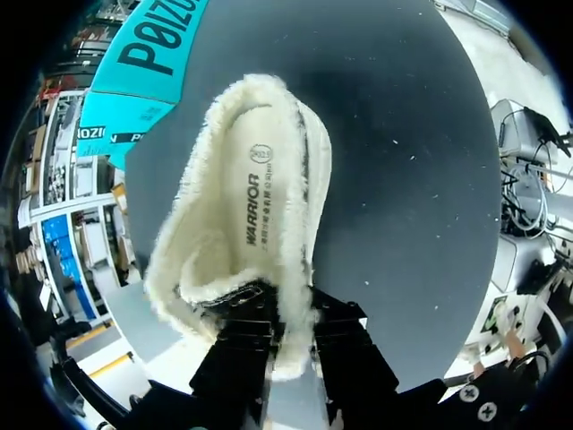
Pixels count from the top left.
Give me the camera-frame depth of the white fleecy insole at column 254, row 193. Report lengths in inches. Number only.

4.6

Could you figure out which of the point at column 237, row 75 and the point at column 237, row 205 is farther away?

point at column 237, row 75

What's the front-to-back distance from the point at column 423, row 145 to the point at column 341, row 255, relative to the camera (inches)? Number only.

1.7

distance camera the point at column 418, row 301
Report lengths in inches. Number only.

5.3

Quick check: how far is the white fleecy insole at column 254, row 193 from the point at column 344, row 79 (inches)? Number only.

4.9

